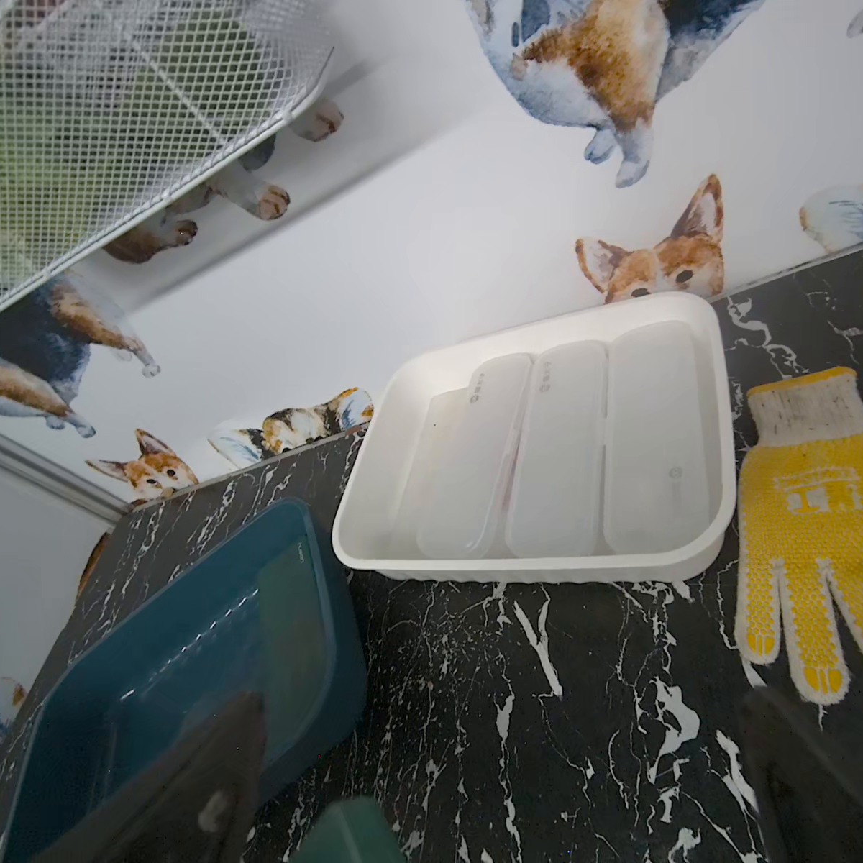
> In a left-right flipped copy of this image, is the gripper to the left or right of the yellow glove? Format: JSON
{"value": "right"}
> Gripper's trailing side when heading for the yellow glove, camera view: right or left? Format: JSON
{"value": "left"}
